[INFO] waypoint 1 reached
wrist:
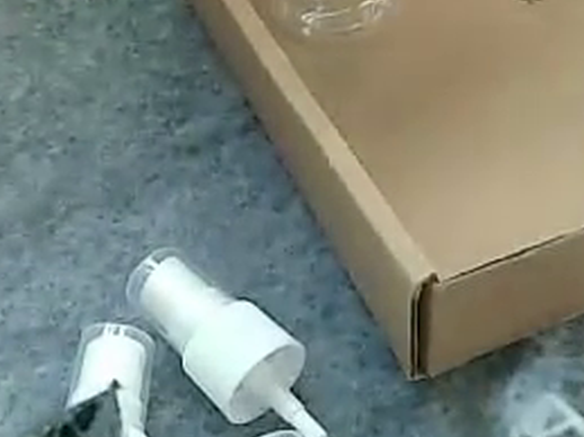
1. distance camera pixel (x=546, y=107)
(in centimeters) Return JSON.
{"answer_cm": 28.3}
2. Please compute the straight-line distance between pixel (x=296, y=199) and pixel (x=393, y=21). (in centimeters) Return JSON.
{"answer_cm": 6.8}
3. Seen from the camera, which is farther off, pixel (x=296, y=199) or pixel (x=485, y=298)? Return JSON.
{"answer": "pixel (x=296, y=199)"}
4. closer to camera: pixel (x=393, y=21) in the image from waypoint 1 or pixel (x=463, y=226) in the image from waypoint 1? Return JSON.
{"answer": "pixel (x=463, y=226) in the image from waypoint 1"}
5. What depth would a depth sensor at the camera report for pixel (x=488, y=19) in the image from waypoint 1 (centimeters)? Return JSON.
{"answer_cm": 30.5}
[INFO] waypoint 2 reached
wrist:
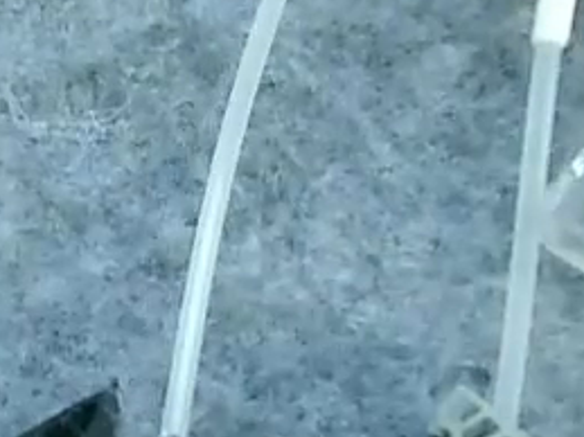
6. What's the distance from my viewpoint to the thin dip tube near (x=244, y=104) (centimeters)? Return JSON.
{"answer_cm": 15.4}
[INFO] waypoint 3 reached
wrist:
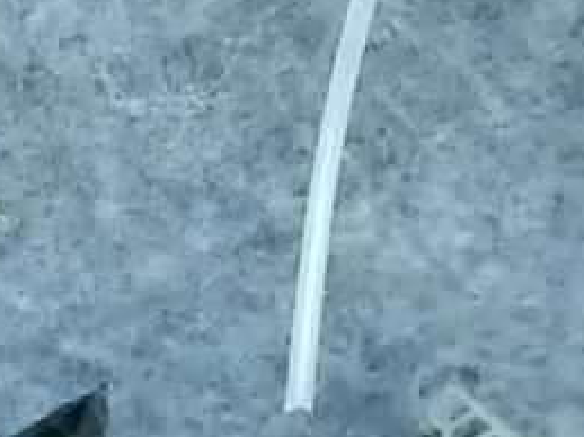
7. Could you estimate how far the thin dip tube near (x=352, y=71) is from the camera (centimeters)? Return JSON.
{"answer_cm": 16.7}
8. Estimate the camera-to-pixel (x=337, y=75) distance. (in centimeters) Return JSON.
{"answer_cm": 16.7}
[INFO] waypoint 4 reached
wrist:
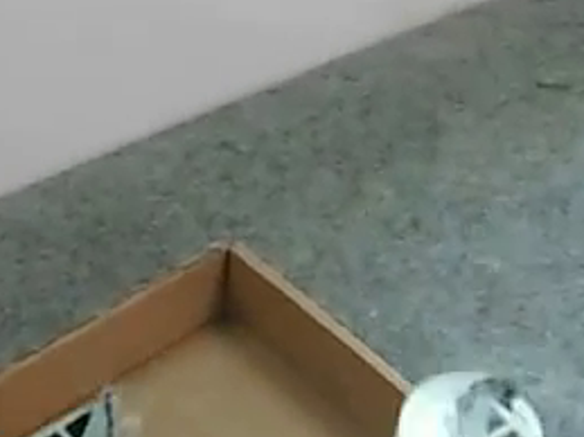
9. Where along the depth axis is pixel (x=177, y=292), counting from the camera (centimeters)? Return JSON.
{"answer_cm": 45.4}
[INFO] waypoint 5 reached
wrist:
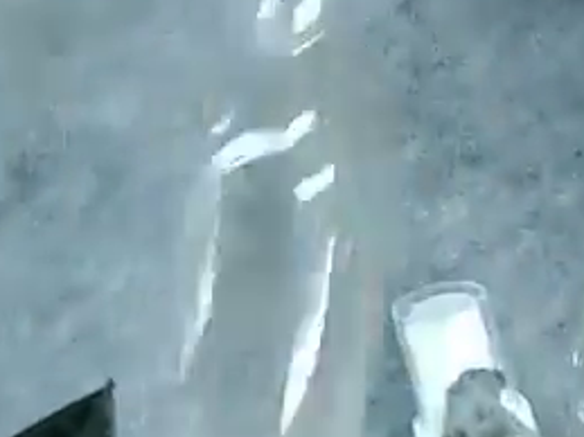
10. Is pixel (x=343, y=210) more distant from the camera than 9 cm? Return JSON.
{"answer": true}
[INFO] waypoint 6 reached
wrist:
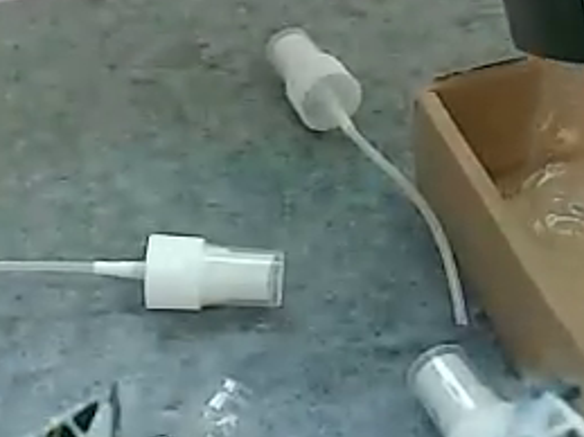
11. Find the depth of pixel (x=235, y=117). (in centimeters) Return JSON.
{"answer_cm": 38.2}
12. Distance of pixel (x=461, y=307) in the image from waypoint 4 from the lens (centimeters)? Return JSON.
{"answer_cm": 49.4}
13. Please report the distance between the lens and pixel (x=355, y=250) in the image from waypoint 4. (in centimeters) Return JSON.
{"answer_cm": 52.1}
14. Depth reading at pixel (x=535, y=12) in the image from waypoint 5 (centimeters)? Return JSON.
{"answer_cm": 18.2}
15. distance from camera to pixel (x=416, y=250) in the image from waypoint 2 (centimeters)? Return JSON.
{"answer_cm": 15.3}
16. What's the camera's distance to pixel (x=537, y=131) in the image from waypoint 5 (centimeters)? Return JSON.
{"answer_cm": 18.9}
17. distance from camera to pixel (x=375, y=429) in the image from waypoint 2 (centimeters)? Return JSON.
{"answer_cm": 14.9}
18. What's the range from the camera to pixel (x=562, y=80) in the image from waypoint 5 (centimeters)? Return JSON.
{"answer_cm": 18.7}
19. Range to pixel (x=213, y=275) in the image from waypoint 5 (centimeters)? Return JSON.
{"answer_cm": 19.2}
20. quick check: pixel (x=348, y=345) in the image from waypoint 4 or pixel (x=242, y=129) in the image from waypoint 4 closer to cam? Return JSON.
{"answer": "pixel (x=348, y=345) in the image from waypoint 4"}
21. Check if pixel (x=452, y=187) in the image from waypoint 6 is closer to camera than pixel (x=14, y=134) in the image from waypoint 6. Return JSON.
{"answer": true}
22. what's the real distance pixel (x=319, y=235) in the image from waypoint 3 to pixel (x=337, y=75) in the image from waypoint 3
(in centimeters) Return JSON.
{"answer_cm": 2.6}
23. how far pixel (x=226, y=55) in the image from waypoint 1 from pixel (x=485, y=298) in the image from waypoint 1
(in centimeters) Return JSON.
{"answer_cm": 11.9}
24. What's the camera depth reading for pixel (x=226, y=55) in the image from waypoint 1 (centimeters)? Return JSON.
{"answer_cm": 29.4}
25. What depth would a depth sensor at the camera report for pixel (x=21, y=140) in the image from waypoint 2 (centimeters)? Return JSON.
{"answer_cm": 15.2}
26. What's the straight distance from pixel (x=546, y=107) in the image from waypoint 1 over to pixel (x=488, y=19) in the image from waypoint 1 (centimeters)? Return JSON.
{"answer_cm": 3.7}
